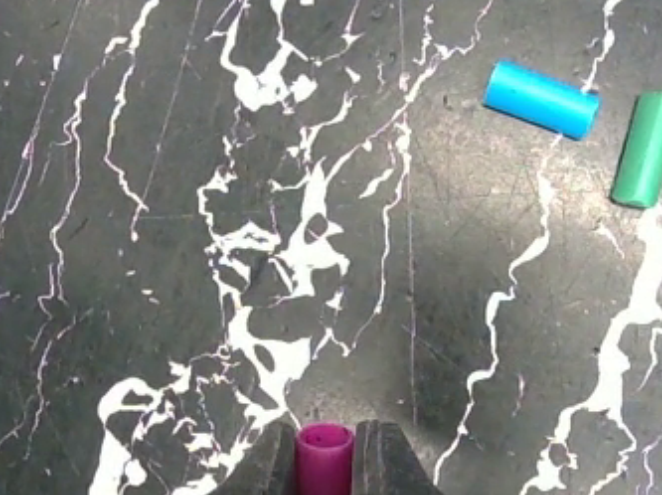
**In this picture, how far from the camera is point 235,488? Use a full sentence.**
Point 235,488 lies at roughly 103 mm from the camera.

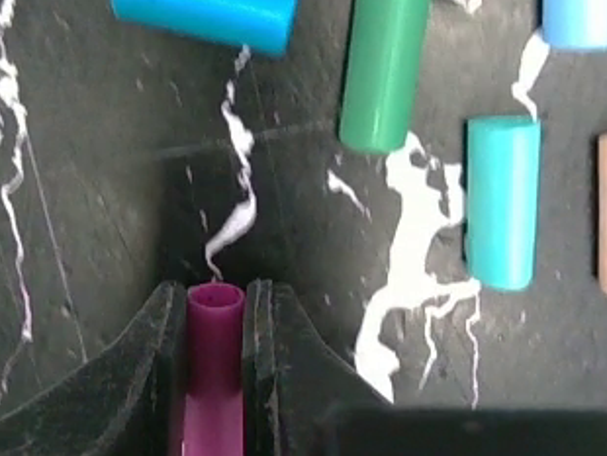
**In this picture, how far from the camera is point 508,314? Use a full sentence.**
Point 508,314 lies at roughly 155 mm from the camera.

